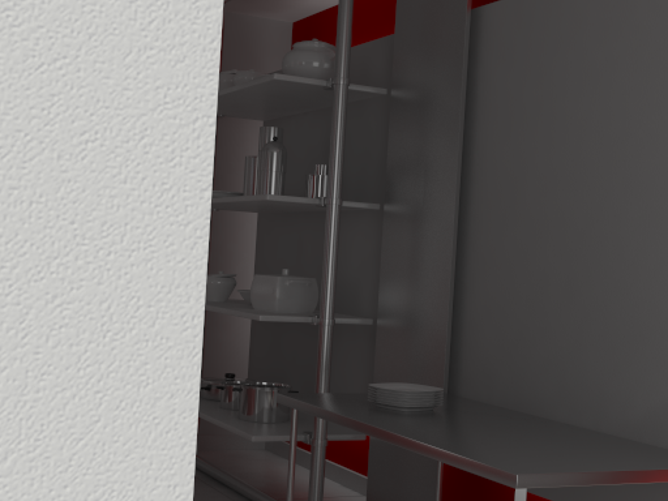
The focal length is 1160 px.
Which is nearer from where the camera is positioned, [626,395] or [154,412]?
[154,412]

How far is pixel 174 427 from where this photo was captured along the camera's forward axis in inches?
31.6

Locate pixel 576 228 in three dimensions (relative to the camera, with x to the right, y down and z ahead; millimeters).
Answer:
(818, -73, 3875)

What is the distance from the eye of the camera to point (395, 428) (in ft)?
11.3

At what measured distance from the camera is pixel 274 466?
6.48m

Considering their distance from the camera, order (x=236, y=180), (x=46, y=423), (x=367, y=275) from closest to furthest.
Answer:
(x=46, y=423), (x=367, y=275), (x=236, y=180)

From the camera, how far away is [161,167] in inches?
31.3

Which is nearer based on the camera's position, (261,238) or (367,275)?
(367,275)

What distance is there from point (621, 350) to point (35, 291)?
10.1 ft

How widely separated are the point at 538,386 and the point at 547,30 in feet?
4.15

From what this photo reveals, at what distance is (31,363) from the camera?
2.50ft

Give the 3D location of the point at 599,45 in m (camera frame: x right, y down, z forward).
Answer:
(0.88, -0.68, 3.82)

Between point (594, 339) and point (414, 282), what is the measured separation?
113 cm

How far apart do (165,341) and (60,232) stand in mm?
102

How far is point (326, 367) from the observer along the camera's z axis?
488 centimetres

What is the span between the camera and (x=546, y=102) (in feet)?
13.4

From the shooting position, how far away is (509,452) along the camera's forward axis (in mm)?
3117

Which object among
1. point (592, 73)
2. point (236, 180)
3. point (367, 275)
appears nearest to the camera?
point (592, 73)

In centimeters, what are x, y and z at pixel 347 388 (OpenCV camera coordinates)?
(7, 64, 540)

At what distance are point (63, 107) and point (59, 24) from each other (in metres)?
0.05

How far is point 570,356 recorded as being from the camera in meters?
3.86

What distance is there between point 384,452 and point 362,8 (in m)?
2.52

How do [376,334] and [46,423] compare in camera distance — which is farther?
[376,334]
